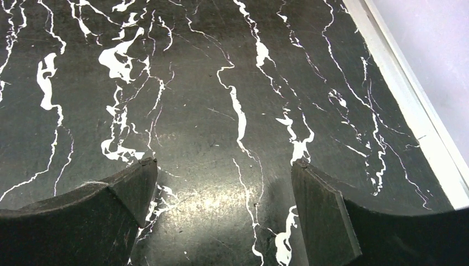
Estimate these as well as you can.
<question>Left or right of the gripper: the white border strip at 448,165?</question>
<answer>right</answer>
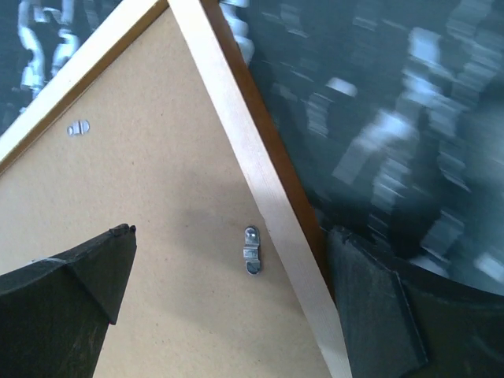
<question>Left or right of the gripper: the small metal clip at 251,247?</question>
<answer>right</answer>
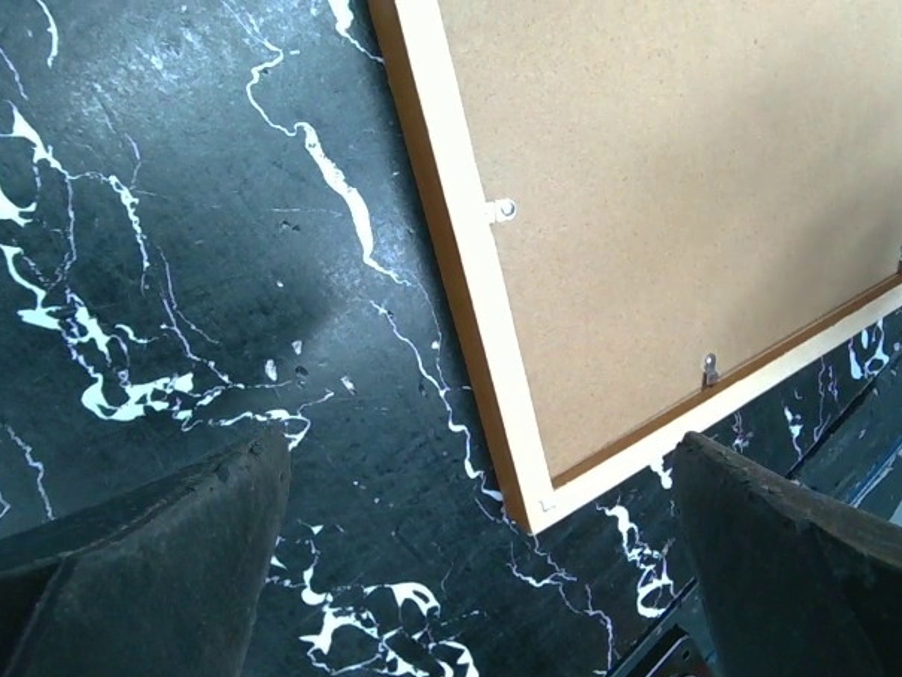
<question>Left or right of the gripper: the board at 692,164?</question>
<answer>right</answer>
